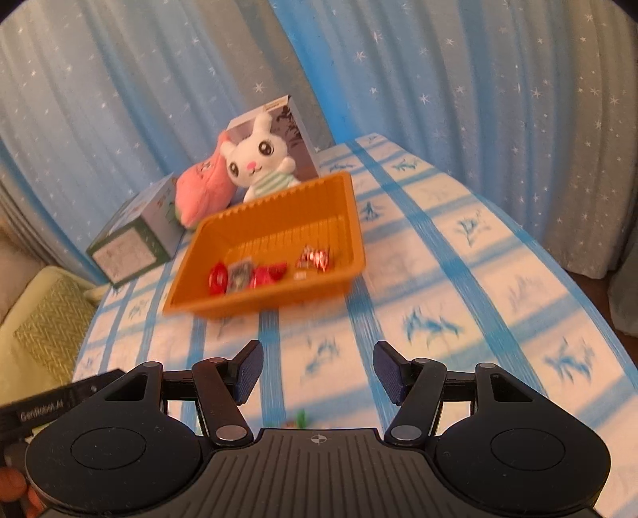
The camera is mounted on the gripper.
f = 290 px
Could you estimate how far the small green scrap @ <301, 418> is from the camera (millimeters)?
253

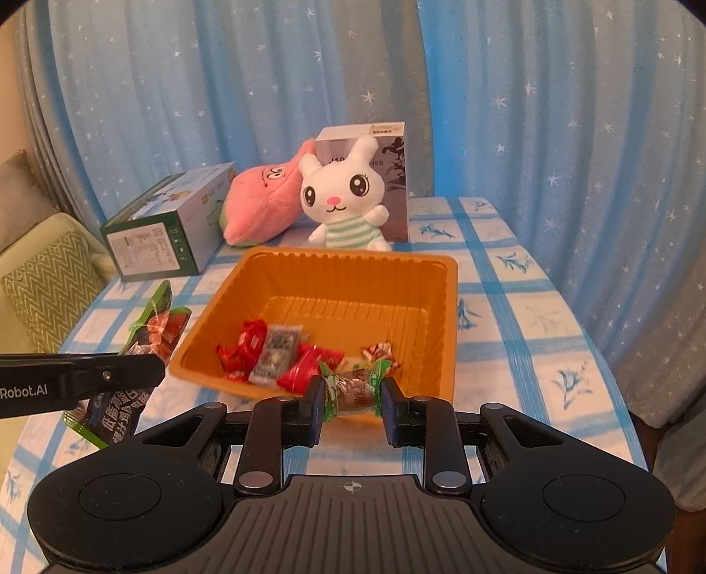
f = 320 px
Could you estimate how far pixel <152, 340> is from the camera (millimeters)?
166

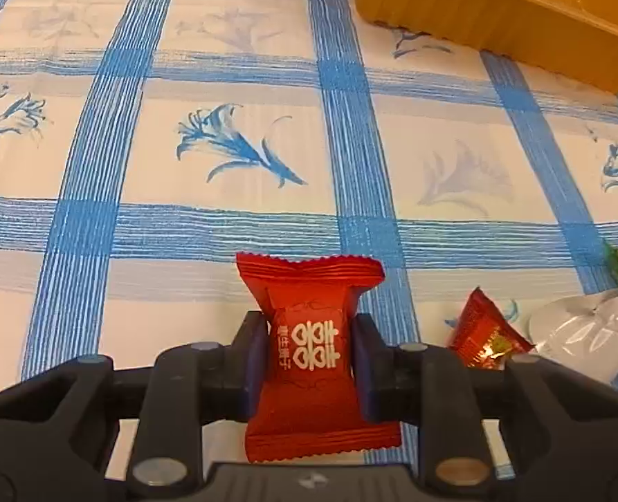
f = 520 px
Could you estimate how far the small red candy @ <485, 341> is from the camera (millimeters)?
178

